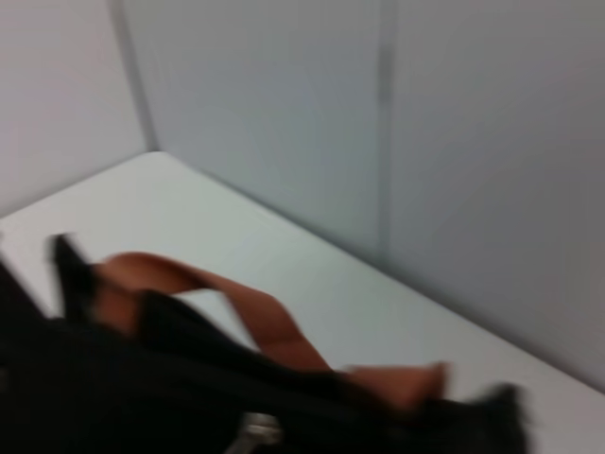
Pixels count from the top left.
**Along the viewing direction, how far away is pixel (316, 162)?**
585 millimeters

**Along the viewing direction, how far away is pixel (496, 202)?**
449 millimeters

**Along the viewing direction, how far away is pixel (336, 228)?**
616 millimeters

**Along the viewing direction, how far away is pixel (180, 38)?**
653 millimeters

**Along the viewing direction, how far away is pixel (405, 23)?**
426 millimeters

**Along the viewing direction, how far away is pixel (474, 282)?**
512 millimeters

